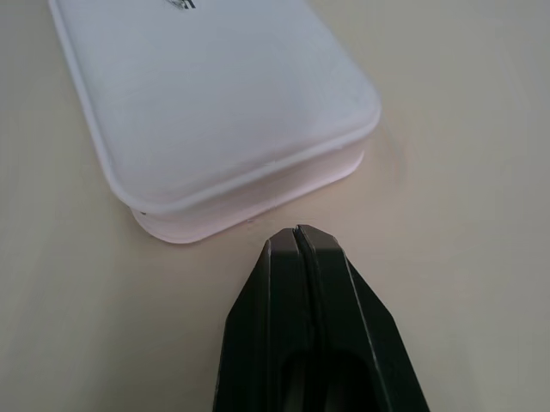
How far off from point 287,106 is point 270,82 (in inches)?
0.43

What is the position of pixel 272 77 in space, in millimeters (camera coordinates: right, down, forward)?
(1, -39, 103)

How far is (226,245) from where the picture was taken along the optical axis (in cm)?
10.8

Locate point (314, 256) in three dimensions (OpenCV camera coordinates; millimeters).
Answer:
(9, 10, 69)

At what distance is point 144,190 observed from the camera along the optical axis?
8.5 cm

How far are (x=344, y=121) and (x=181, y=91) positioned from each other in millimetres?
48

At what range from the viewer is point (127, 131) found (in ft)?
0.31

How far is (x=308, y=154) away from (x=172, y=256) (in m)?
0.05

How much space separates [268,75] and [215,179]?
0.129 ft

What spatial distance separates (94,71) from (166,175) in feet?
0.16

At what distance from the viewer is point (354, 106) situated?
0.10 m

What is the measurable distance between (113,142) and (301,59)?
0.06 m

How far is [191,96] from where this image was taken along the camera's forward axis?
0.10m

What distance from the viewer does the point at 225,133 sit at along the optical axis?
0.09m

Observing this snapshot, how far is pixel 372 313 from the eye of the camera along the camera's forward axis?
0.06 m

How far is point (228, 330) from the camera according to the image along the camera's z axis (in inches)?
2.42

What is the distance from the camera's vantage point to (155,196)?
0.278ft

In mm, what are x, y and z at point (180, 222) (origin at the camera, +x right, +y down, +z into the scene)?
(-26, 5, 96)
